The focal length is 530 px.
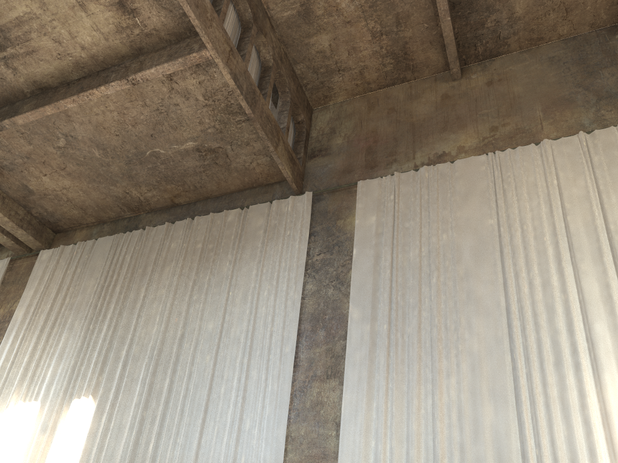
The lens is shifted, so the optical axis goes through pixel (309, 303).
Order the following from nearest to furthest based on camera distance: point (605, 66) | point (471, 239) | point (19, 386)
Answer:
point (471, 239), point (605, 66), point (19, 386)

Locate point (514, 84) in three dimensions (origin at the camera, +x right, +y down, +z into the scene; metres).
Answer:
(4.09, -4.36, 10.57)

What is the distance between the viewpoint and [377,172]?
10.8 metres

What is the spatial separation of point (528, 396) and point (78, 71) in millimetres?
9492

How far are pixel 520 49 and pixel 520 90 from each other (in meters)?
1.22

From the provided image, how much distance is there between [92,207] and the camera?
13.2 metres

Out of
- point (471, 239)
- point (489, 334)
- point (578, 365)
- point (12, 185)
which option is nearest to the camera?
point (578, 365)

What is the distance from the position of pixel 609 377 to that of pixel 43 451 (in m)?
9.74

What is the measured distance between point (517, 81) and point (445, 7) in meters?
2.04

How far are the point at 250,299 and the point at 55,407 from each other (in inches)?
181

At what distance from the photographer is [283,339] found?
9359 mm

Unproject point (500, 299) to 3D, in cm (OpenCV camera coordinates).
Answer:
(293, -5, 813)

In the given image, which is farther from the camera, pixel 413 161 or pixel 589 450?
pixel 413 161

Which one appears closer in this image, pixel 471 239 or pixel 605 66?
pixel 471 239

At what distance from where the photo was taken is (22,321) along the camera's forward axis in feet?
41.2

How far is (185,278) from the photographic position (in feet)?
36.4

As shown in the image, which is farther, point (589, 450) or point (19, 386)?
point (19, 386)

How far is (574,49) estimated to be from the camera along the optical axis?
10.4 meters

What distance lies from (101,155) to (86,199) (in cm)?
172

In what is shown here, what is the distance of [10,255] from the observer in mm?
14620

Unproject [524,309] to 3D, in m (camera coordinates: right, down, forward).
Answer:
(3.20, 0.10, 7.87)

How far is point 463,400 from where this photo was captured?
7.55 m

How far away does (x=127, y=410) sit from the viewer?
991 cm
